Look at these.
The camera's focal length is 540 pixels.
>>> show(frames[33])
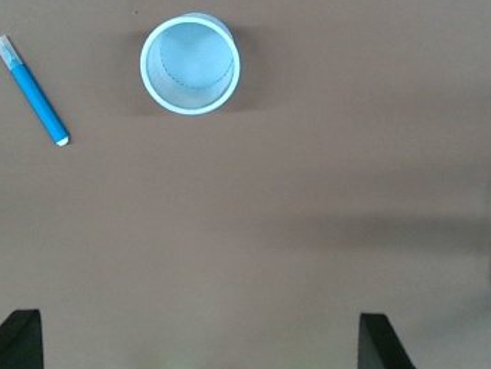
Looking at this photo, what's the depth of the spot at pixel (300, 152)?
615 millimetres.
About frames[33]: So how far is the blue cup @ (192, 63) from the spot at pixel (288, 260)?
Just about 266 millimetres.
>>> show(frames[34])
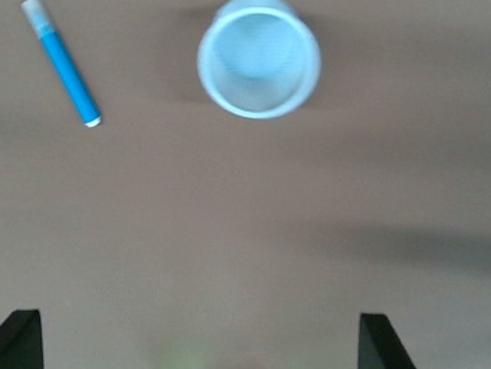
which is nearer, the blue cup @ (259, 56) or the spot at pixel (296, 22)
The spot at pixel (296, 22) is closer to the camera.
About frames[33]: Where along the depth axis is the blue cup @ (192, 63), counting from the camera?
The blue cup @ (192, 63) sits about 565 millimetres away.
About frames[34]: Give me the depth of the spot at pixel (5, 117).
It's about 537 millimetres away.
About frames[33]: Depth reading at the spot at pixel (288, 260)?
668 millimetres, roughly.
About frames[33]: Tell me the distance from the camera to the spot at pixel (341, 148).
614 millimetres or so.
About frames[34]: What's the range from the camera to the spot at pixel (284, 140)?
I'd estimate 548 millimetres.
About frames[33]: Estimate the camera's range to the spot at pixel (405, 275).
I'd estimate 679 millimetres.
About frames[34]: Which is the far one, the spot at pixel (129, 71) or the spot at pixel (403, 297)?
That would be the spot at pixel (403, 297).
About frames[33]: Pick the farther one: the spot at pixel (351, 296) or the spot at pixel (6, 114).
The spot at pixel (351, 296) sits farther back.
